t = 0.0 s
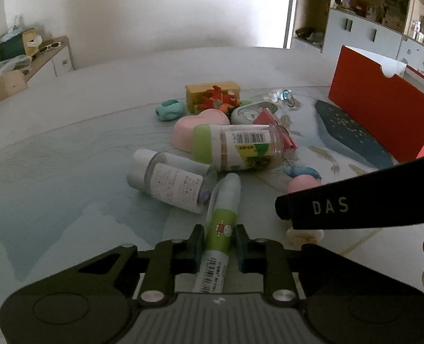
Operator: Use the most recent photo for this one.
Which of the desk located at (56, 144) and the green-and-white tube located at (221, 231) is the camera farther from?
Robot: The desk
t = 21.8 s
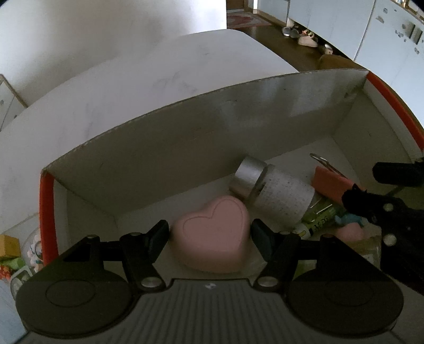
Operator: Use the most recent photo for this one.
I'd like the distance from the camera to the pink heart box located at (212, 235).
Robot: Around 4.6 inches
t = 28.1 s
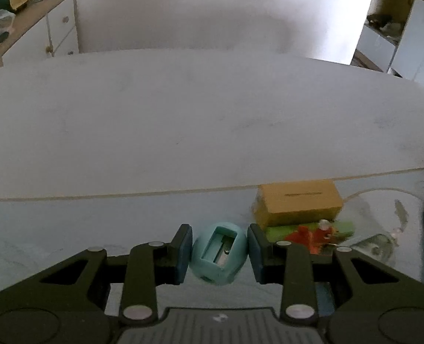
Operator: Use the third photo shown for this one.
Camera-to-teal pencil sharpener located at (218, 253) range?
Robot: Around 5.0 inches
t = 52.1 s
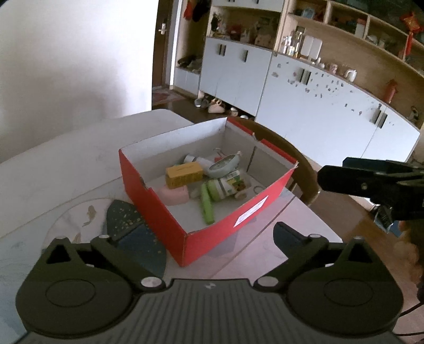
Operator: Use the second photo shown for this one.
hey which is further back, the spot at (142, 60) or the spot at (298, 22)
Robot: The spot at (298, 22)
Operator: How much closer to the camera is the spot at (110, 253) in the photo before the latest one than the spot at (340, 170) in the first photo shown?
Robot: 1.7 inches
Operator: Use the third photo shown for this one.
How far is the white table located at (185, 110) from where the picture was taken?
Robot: Around 11.4 inches
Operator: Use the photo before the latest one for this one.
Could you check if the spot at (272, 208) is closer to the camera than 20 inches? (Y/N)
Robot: Y
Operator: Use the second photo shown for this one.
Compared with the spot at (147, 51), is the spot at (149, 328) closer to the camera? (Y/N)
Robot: Y
